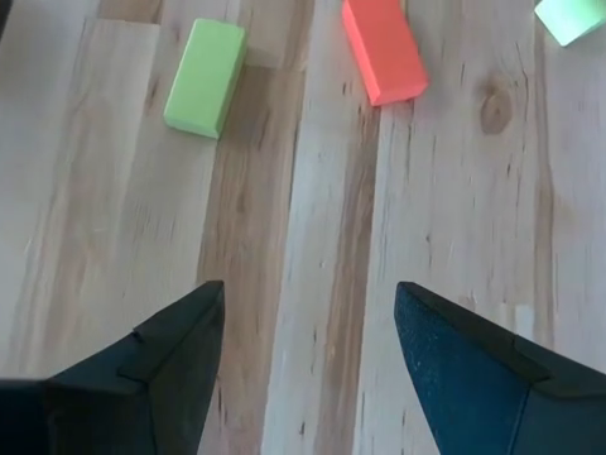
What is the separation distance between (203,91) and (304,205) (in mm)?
80

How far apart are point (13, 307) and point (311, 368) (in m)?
0.15

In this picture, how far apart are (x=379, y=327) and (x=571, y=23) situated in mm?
203

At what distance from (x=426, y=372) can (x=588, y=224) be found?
18.8 cm

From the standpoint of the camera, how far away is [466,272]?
0.710 feet

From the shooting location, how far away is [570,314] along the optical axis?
21.7 cm

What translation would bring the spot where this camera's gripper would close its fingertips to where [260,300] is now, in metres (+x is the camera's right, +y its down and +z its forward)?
(-0.025, 0.016, 0.095)

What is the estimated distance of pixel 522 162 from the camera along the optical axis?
0.23 meters

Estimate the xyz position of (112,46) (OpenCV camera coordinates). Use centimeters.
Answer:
(-10.8, -10.3, 22.5)

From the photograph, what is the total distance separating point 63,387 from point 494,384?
0.213 feet

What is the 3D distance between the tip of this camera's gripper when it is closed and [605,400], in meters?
0.07

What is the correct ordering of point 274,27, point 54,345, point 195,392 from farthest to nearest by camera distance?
1. point 274,27
2. point 54,345
3. point 195,392

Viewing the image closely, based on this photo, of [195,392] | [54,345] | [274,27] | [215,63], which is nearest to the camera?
[195,392]

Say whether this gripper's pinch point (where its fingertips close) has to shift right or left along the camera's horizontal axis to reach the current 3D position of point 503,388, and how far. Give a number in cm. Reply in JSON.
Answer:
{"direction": "right", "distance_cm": 2.9}

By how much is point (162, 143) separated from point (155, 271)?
2.70 inches

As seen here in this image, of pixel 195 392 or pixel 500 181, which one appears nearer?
pixel 195 392

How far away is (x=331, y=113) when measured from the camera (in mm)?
228

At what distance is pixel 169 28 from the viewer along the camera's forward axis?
230 millimetres

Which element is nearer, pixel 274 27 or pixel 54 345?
pixel 54 345

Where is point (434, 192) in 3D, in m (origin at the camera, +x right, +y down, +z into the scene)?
(0.070, -0.019, 0.224)

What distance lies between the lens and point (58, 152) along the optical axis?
0.21 meters

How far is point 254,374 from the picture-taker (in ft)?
0.65

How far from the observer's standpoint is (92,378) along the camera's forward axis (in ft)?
0.18

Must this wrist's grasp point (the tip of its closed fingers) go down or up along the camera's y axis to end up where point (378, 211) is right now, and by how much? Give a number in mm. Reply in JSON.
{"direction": "up", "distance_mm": 28}

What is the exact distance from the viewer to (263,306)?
204 mm

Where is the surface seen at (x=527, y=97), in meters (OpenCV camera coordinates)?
(0.127, -0.074, 0.239)
